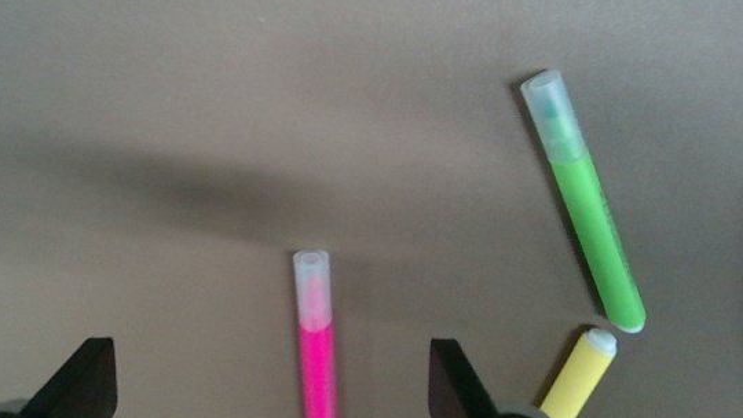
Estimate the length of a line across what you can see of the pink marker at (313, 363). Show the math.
Actual size ≈ 1.7 cm
Edge pixels: (301, 364), (335, 362)
Size in the image = √((335 - 301)² + (364 - 362)²) = 34 px
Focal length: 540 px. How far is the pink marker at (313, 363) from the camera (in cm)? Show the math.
Depth = focal length × actual size / size in the image = 540 × 1.7 / 34 = 27.0 cm
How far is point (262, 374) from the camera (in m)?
0.271
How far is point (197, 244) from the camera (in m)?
0.243
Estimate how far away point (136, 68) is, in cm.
21.3
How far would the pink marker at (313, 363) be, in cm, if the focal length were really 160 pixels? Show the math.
Depth = focal length × actual size / size in the image = 160 × 1.7 / 34 = 8.0 cm
